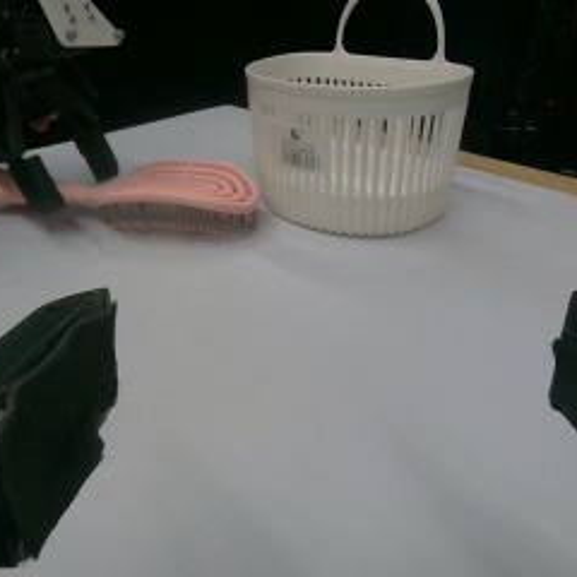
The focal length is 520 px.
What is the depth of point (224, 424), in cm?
22.2
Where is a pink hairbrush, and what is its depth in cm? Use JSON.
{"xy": [183, 195], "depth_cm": 36.1}
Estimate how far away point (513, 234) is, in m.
0.363
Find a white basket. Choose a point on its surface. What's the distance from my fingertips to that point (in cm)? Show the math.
Where the fingertips would meet: at (321, 318), depth ≈ 11.2 cm
White basket: at (357, 114), depth ≈ 31.2 cm
Forward = object depth - fingertip depth = 31.2 - 11.2 = 20.0 cm
Right of the fingertips ≈ 3.7 cm
Down from the fingertips ≈ -11.0 cm
Straight-line distance = sqrt(forward^2 + right^2 + down^2) = sqrt(20.0^2 + 3.7^2 + (-11.0)^2) = 23.1 cm
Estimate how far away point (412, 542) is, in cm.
17.4
